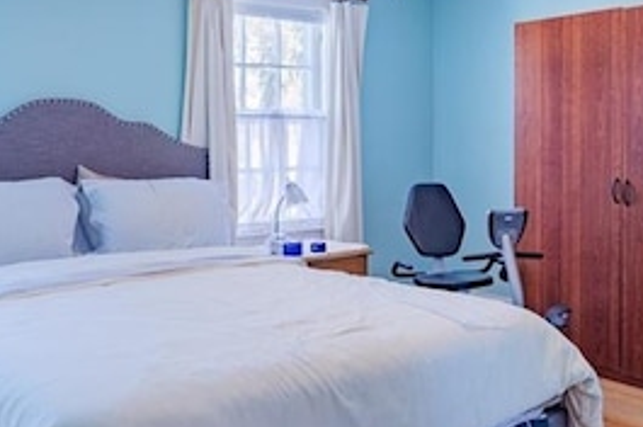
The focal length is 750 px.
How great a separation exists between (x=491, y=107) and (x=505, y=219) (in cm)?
139

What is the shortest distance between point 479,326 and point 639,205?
6.91ft

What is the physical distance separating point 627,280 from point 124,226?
2605 millimetres

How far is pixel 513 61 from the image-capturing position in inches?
197

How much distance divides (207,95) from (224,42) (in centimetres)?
34

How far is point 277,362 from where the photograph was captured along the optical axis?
6.20ft

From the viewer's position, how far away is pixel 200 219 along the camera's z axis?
12.3 feet

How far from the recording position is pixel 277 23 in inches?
188

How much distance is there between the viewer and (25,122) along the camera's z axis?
11.7 feet

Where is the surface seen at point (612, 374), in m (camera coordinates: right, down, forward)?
(1.53, 0.85, 4.21)

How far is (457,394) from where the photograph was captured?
7.09 ft

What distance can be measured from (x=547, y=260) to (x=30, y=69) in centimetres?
303

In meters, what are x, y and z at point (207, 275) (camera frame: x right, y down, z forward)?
(-0.47, 0.25, 3.04)

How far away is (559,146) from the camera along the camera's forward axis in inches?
171

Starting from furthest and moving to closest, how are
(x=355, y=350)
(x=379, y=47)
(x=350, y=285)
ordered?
(x=379, y=47) → (x=350, y=285) → (x=355, y=350)

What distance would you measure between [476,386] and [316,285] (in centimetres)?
87

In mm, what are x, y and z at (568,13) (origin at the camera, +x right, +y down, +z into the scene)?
(1499, -1236, 4709)

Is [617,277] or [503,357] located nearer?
[503,357]

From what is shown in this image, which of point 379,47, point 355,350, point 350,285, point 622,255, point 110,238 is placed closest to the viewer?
point 355,350

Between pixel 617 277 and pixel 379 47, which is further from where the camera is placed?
pixel 379 47

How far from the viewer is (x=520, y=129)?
4552mm

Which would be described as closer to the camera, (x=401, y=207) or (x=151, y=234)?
(x=151, y=234)

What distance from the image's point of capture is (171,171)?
4.10m
